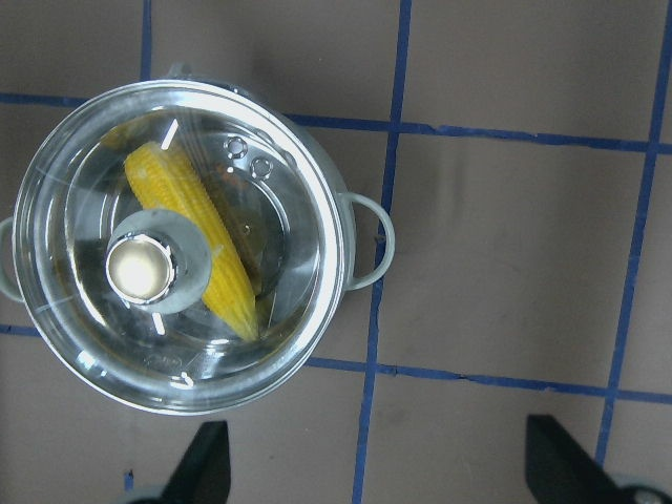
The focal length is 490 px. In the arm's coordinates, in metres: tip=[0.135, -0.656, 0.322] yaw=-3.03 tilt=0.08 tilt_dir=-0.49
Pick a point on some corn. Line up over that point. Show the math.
Corn: at (162, 177)
Going straight down, the gripper lands at: (373, 289)
Error right in the image ≈ -0.163 m
Error up in the image ≈ 0.104 m
Image right, in the arm's axes = (cos(yaw), sin(yaw)) = (cos(-3.03), sin(-3.03)) = (-0.994, -0.111)
Image up, in the arm's axes = (-sin(yaw), cos(yaw)) = (0.111, -0.994)
Move = error right * image right + error up * image up = -0.163 * (-0.994, -0.111) + 0.104 * (0.111, -0.994) = (0.174, -0.085) m
Goal = tip + move = (0.135, -0.656) + (0.174, -0.085) = (0.309, -0.741) m
Distance to move = sqrt(0.174^2 + (-0.085)^2) = 0.194 m
Lined up to begin with (within 0.02 m)? 0.194 >= 0.02, so no
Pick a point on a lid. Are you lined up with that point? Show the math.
Lid: at (179, 240)
Going straight down, the gripper lands at: (373, 289)
Error right in the image ≈ -0.122 m
Error up in the image ≈ 0.057 m
Image right, in the arm's axes = (cos(yaw), sin(yaw)) = (cos(-3.03), sin(-3.03)) = (-0.994, -0.111)
Image up, in the arm's axes = (-sin(yaw), cos(yaw)) = (0.111, -0.994)
Move = error right * image right + error up * image up = -0.122 * (-0.994, -0.111) + 0.057 * (0.111, -0.994) = (0.128, -0.043) m
Goal = tip + move = (0.135, -0.656) + (0.128, -0.043) = (0.263, -0.699) m
Distance to move = sqrt(0.128^2 + (-0.043)^2) = 0.135 m
Lined up (within 0.02 m)? 0.135 >= 0.02, so no
